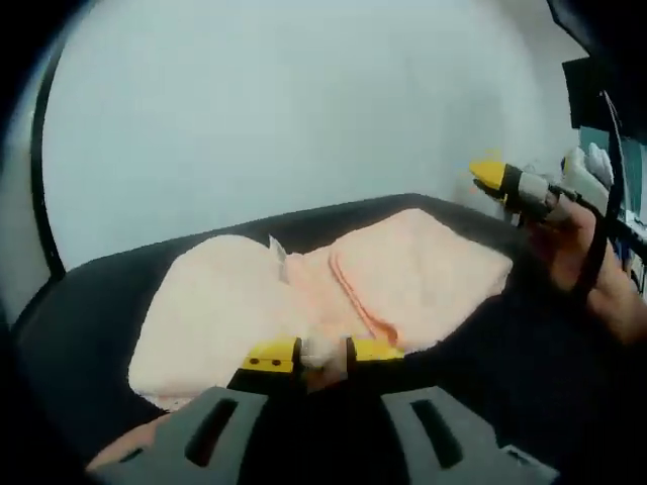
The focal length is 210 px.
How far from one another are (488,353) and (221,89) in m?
0.609

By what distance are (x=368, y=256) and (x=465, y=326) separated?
4.91 inches

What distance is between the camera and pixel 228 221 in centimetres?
48.2

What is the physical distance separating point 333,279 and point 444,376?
139 mm

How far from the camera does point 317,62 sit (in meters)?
0.389

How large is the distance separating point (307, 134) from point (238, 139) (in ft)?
0.546

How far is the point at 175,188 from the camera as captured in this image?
39.8 centimetres

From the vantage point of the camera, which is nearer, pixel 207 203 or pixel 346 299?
pixel 346 299

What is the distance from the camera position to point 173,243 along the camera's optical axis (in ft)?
1.300

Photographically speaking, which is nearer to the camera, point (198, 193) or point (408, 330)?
point (408, 330)

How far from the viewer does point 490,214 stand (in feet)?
2.825

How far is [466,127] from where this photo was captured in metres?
0.608

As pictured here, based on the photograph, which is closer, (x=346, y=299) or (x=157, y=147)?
(x=346, y=299)

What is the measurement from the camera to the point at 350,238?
9.95 inches

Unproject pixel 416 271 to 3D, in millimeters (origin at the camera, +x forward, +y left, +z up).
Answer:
(204, -89, -28)

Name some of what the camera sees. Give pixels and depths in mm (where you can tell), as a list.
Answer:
- black table [101,303]
- peach towel [404,277]: 200 mm
- plain pale wall [303,111]: 439 mm

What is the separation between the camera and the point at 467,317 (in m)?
0.146

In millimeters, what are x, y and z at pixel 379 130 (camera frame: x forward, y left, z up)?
(522, -140, 312)
